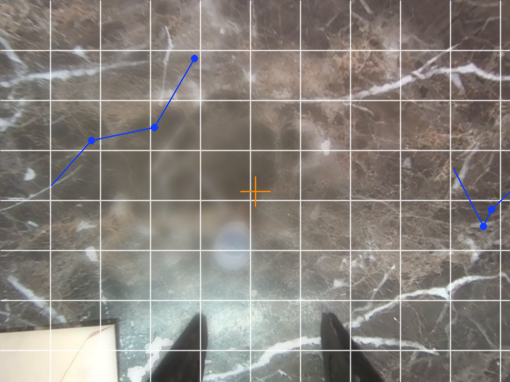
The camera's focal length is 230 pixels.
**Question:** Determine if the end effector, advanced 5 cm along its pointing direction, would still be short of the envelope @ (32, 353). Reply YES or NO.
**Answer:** NO.

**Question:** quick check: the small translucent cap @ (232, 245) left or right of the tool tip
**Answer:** Left.

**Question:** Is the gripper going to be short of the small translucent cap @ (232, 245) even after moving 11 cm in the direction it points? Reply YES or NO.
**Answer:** NO.

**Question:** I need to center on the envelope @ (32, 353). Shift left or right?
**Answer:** Left.

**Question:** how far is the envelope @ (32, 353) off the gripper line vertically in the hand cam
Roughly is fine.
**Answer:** Down by 9 cm.

